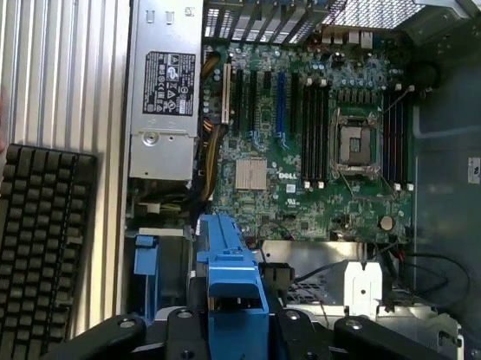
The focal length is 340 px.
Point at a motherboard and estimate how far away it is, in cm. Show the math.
Pixel: (314, 164)
Edge pixels: (306, 45), (308, 239)
Size in pixels = √((308 - 306)² + (239 - 45)²) = 194 px
Physical size ≈ 28.8 cm
Distance = focal length × physical size / size in pixels = 340 × 28.8 / 194 = 50.5 cm
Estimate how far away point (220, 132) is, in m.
0.416
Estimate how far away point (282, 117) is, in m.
0.496
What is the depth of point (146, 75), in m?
0.343
